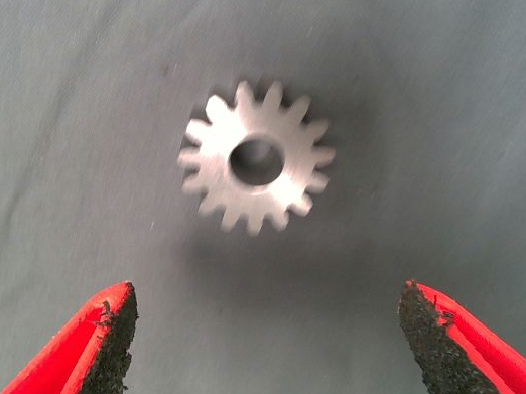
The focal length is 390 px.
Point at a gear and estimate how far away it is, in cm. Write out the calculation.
Position in the image: (268, 123)
Opposite edges: (221, 226), (281, 107)
Span in the image = sqrt((281 - 221)**2 + (226 - 107)**2) = 133 px
Real span ~ 3.7 cm
Distance from the camera = focal length * real span / span in the image = 390 * 3.7 / 133 = 10.8 cm
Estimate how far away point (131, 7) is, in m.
0.112
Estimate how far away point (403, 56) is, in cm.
12.0
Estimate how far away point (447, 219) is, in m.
0.143
